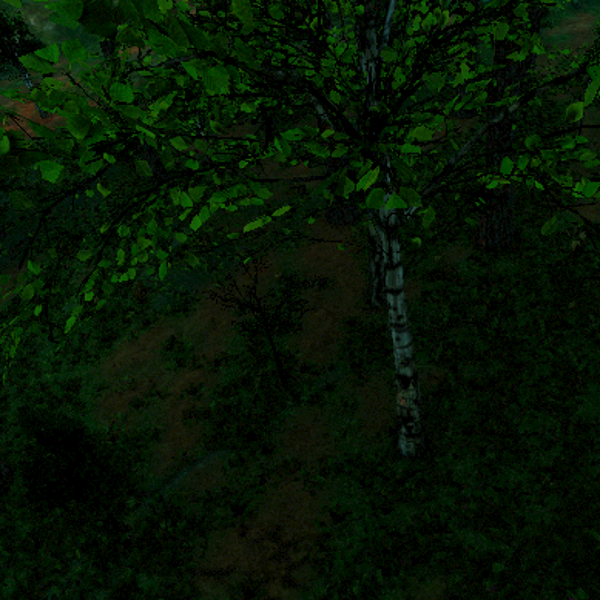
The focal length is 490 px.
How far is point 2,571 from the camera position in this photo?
12.6 metres

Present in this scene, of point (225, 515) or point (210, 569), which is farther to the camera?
point (225, 515)

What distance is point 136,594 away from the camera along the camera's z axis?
9238 millimetres

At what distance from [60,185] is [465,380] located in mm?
28311

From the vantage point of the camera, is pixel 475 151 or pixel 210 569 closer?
pixel 210 569

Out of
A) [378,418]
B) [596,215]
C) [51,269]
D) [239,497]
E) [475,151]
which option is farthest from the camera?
[51,269]

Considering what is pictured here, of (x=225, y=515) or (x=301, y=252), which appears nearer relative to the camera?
(x=225, y=515)

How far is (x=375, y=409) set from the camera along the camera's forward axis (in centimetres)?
1173

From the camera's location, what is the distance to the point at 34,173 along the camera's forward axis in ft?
111

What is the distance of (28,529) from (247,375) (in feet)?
22.9

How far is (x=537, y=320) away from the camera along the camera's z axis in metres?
12.2

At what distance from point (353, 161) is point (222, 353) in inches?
462

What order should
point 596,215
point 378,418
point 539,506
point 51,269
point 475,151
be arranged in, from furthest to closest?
point 51,269 > point 475,151 > point 596,215 > point 378,418 > point 539,506

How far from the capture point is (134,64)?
1155cm

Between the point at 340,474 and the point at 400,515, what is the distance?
1782 mm

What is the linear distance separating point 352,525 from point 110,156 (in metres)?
7.40

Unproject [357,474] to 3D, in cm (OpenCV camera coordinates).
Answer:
(124, 374, 1000)

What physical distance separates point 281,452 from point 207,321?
7765 mm

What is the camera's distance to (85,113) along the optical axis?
5.63m

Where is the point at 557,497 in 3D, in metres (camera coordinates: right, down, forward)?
(4.64, 3.55, 7.94)

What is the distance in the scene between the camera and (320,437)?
38.0 ft

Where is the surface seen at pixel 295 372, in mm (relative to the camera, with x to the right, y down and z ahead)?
(-61, 2227, 14550)

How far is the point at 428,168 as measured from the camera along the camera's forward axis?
23940 mm
